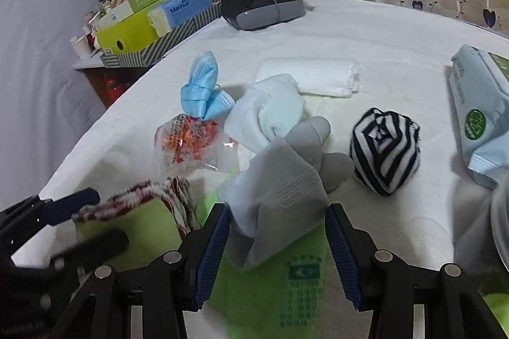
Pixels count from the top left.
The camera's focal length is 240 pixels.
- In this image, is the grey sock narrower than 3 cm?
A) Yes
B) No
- B
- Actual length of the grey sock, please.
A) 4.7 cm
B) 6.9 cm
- B
